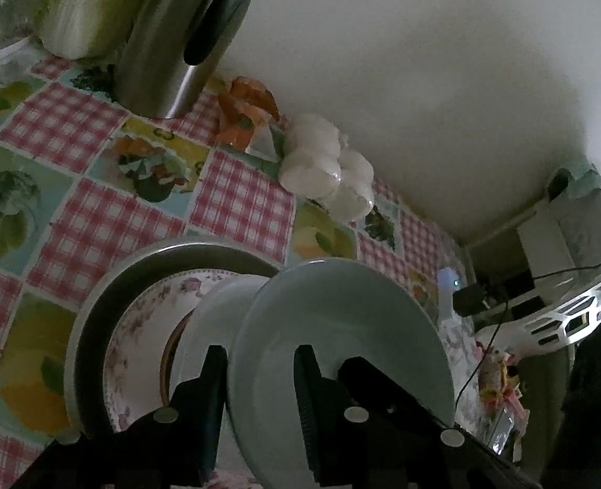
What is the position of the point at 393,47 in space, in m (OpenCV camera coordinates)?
(0.167, -0.332, 0.455)

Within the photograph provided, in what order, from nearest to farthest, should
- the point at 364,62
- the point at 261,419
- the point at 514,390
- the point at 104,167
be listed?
the point at 261,419 < the point at 104,167 < the point at 364,62 < the point at 514,390

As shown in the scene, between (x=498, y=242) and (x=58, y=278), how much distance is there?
0.947 m

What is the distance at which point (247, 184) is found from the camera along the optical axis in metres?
0.395

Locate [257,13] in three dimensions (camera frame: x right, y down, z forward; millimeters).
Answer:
(-54, -374, 418)

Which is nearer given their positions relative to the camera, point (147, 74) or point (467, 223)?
point (147, 74)

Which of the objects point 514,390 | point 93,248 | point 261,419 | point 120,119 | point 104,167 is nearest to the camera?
point 261,419

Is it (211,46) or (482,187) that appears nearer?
(211,46)

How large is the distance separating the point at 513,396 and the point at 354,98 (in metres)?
0.788

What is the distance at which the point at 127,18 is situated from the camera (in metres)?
0.290

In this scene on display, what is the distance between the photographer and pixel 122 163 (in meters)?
0.298

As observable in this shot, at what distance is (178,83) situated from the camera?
33.2 centimetres

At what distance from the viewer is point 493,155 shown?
0.603 meters

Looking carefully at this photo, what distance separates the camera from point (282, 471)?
0.100m

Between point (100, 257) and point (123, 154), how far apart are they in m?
0.127

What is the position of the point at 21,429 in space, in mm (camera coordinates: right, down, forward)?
(-204, 135, 140)

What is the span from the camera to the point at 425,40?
17.10 inches

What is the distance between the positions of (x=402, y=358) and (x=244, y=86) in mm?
422

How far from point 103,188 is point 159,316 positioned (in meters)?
0.152

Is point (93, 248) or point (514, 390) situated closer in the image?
point (93, 248)

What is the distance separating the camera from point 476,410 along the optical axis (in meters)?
0.537

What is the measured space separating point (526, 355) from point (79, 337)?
1.060 metres

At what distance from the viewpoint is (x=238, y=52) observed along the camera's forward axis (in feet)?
1.547
